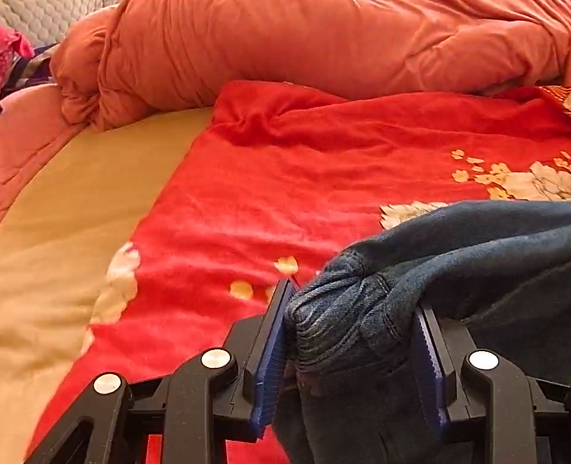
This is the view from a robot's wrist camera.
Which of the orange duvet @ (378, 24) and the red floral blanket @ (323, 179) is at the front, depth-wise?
The red floral blanket

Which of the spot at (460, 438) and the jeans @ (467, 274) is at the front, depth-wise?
The spot at (460, 438)

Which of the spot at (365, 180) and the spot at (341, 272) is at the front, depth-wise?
The spot at (341, 272)

